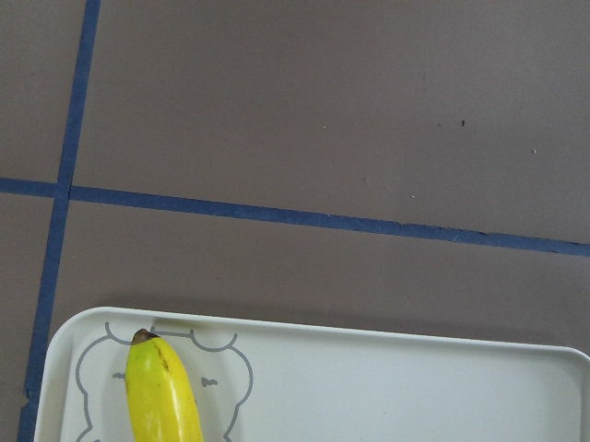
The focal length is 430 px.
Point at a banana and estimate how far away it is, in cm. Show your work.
Position in the image: (160, 400)
Edges: (126, 393), (189, 382)
Size in the image = √((189 − 126)² + (393 − 382)²) = 64 px
Real size ≈ 3.6 cm
Depth = focal length × real size ÷ size in the image = 430 × 3.6 ÷ 64 = 24.2 cm
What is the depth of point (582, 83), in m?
0.338
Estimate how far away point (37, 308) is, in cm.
28.0
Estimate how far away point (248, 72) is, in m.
0.311
